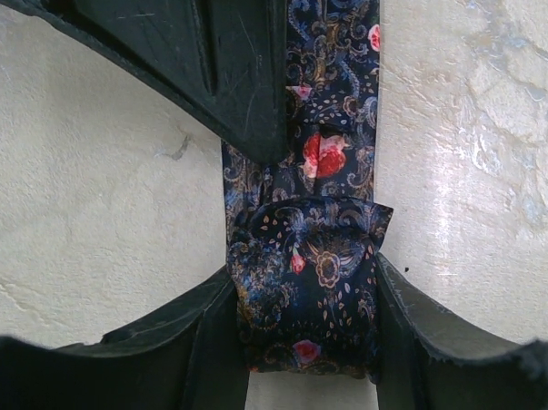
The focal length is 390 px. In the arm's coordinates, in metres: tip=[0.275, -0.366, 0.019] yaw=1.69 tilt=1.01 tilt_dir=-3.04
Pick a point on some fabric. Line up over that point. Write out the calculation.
Fabric: at (305, 219)
Where the gripper would land: (314, 258)
Error right in the image ≈ -0.003 m
Error up in the image ≈ 0.012 m
Image right, in the arm's axes = (cos(yaw), sin(yaw)) = (cos(1.69), sin(1.69)) = (-0.119, 0.993)
Image up, in the arm's axes = (-sin(yaw), cos(yaw)) = (-0.993, -0.119)
Move = error right * image right + error up * image up = -0.003 * (-0.119, 0.993) + 0.012 * (-0.993, -0.119) = (-0.012, -0.004) m
New position = tip + move = (0.275, -0.366) + (-0.012, -0.004) = (0.263, -0.370) m
Length of the move = sqrt((-0.012)^2 + (-0.004)^2) = 0.013 m
Lined up before moving (within 0.02 m)? 0.013 < 0.02, so yes
